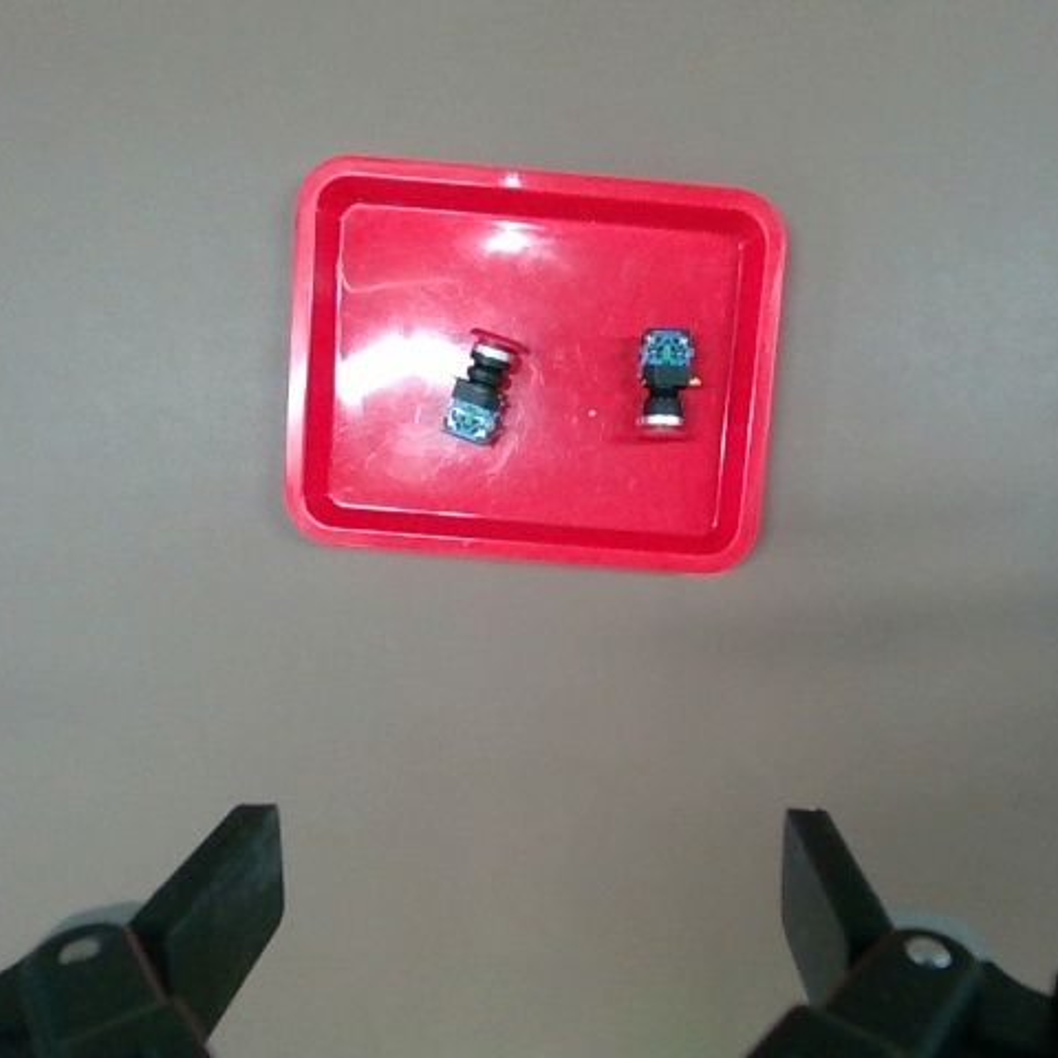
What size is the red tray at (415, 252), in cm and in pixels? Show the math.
True size ≈ 33.1 cm
Edge pixels: (292, 345), (769, 386)
Size in the image = sqrt((769 - 292)^2 + (386 - 345)^2) = 479 px
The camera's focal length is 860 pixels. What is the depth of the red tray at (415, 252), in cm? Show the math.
Depth = focal length * true size / size in the image = 860 * 33.1 / 479 = 59.4 cm
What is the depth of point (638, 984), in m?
0.678
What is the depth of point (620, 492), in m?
0.629
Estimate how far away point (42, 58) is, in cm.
58.3
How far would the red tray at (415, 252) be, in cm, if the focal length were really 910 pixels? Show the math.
Depth = focal length * true size / size in the image = 910 * 33.1 / 479 = 62.9 cm
